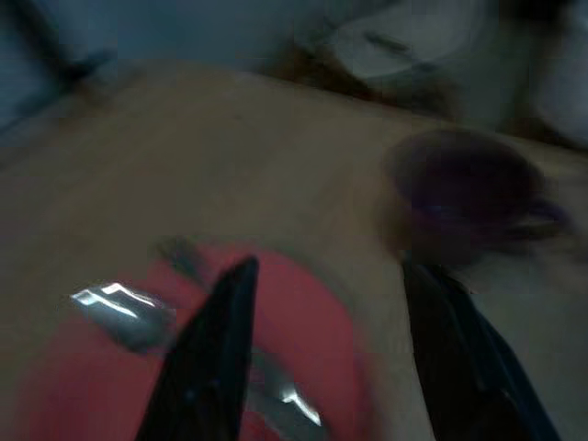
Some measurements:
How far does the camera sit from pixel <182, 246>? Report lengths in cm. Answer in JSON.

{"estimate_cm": 29.4}

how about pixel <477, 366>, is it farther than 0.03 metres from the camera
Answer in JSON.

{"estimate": true}

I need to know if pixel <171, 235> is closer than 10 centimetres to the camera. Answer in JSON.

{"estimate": false}

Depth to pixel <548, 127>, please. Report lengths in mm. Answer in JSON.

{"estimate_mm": 370}

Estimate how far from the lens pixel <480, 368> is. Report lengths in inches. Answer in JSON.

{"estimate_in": 2.6}

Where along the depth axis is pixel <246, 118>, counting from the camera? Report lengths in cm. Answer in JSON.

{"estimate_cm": 41.0}

